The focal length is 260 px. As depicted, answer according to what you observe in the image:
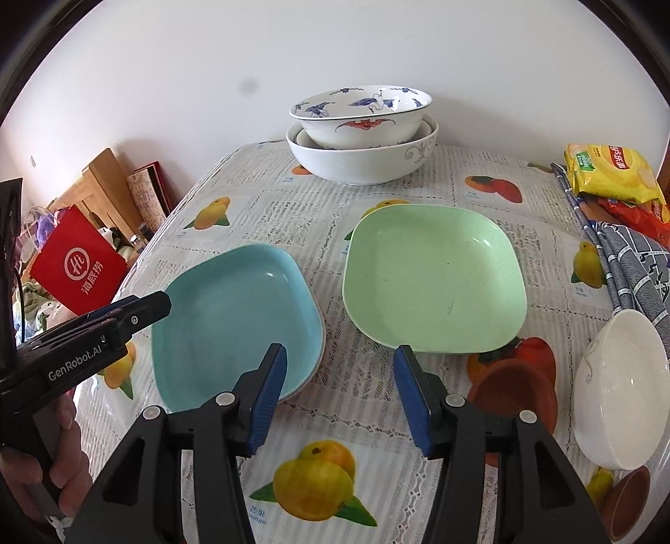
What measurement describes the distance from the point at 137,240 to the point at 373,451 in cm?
72.9

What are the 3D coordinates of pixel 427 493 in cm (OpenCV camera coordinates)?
(5.7, 13.7, 12.0)

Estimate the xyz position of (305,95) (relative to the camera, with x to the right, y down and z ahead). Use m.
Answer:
(-0.061, -0.334, 0.361)

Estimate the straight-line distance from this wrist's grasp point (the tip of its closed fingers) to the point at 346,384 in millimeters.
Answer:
59

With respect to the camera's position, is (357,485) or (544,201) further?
(544,201)

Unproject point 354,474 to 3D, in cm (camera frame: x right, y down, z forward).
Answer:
(0.9, 12.5, 13.7)

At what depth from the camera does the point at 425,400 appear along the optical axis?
73 mm

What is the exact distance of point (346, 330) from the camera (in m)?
0.199

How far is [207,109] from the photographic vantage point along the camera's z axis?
406mm

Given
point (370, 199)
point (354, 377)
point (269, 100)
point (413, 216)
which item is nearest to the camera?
point (354, 377)

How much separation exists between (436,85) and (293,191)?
0.946 ft

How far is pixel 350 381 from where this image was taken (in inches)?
6.99

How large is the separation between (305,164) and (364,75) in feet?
0.701

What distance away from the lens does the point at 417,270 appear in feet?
0.727

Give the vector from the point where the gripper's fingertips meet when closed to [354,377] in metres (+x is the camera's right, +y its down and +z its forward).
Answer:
(0.009, 0.030, 0.049)

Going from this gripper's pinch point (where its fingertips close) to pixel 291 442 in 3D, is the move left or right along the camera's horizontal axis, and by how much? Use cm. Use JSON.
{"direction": "left", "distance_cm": 3.5}

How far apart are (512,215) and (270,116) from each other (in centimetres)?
44.3

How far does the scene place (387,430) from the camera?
0.499 ft

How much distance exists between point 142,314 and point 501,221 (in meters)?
0.335

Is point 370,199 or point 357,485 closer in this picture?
point 357,485

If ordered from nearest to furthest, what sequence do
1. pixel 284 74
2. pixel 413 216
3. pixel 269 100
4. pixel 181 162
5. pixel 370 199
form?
pixel 413 216
pixel 370 199
pixel 284 74
pixel 269 100
pixel 181 162

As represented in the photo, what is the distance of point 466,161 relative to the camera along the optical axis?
0.323 meters

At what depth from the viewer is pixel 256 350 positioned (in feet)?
0.639

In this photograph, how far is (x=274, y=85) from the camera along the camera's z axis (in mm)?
353

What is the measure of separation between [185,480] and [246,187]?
0.371m

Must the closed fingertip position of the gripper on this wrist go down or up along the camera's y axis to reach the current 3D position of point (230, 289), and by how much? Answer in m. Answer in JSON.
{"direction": "up", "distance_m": 0.032}
